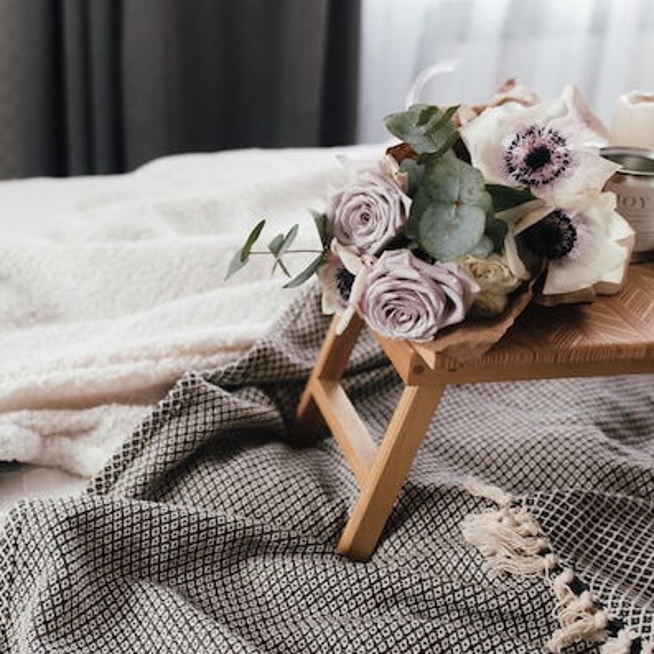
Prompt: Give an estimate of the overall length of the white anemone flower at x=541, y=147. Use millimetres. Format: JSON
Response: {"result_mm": 97}

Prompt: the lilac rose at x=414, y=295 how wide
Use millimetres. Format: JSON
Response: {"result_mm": 70}

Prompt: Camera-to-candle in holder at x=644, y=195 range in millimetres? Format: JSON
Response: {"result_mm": 959}

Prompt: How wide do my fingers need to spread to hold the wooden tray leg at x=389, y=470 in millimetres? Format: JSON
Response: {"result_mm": 22}

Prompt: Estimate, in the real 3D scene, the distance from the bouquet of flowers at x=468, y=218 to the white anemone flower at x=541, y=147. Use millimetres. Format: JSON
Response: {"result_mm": 66}

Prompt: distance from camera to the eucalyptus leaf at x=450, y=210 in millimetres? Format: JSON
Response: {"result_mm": 843}

